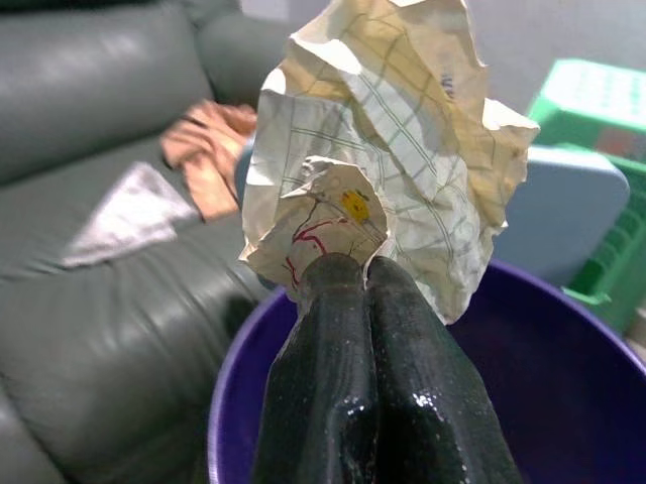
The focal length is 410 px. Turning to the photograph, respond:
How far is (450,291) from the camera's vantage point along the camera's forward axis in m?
0.140

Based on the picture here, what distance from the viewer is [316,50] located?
0.106 m

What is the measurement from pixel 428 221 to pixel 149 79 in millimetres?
841

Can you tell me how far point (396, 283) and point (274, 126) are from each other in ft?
0.206

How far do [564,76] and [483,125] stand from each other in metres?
0.717

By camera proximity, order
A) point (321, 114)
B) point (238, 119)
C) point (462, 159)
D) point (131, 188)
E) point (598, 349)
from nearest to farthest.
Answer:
point (321, 114) < point (462, 159) < point (598, 349) < point (131, 188) < point (238, 119)

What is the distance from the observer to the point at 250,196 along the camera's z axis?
123mm

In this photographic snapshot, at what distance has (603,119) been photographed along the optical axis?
56.6cm

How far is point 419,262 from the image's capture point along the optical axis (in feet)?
0.449

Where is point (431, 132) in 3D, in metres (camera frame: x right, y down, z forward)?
(0.033, -0.034, 0.127)

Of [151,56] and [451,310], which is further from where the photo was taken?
[151,56]

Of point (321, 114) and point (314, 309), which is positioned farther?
point (321, 114)

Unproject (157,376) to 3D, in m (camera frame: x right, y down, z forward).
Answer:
(-0.189, 0.151, 0.452)

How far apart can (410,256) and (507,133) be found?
50 millimetres

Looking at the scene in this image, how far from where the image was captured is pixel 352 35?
0.110m

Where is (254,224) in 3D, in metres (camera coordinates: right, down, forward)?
(-0.022, -0.005, 0.124)

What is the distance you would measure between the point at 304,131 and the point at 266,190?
0.021m

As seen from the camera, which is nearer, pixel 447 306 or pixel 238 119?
pixel 447 306

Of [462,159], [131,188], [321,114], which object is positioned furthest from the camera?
[131,188]

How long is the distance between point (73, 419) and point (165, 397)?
0.291 feet

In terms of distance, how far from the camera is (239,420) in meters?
0.252

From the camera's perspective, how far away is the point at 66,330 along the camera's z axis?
1.457ft

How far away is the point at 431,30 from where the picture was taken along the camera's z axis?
106mm
